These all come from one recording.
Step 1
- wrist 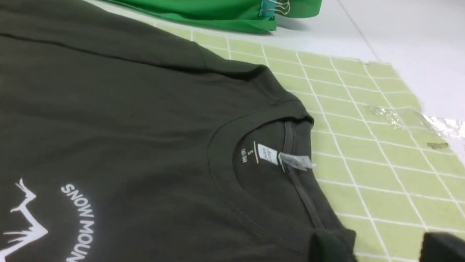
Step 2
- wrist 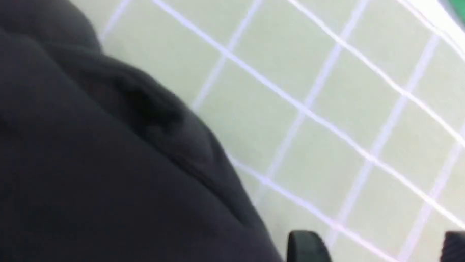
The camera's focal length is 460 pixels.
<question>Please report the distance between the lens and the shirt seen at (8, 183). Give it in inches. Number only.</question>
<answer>6.4</answer>
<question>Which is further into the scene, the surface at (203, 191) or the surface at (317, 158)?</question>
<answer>surface at (317, 158)</answer>
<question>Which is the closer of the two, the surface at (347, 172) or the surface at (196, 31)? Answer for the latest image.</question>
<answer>surface at (196, 31)</answer>
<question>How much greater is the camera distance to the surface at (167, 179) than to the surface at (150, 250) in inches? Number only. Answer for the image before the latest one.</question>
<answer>2.5</answer>
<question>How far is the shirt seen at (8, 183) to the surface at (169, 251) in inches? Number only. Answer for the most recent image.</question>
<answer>2.6</answer>
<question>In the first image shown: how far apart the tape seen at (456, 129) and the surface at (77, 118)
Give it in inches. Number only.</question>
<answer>17.7</answer>
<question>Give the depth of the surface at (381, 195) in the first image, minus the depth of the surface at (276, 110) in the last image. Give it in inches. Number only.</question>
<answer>8.3</answer>
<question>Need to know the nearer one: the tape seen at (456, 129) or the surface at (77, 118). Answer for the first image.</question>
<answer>surface at (77, 118)</answer>
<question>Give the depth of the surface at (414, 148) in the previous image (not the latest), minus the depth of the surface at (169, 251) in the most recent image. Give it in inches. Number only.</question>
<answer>12.9</answer>
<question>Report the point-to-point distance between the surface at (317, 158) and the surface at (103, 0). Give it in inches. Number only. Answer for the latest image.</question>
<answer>4.7</answer>
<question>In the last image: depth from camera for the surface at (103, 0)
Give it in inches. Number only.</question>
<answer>7.1</answer>
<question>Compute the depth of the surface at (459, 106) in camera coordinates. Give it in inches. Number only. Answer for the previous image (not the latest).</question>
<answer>25.5</answer>
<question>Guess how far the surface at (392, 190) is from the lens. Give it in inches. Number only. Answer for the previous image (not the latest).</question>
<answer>17.1</answer>
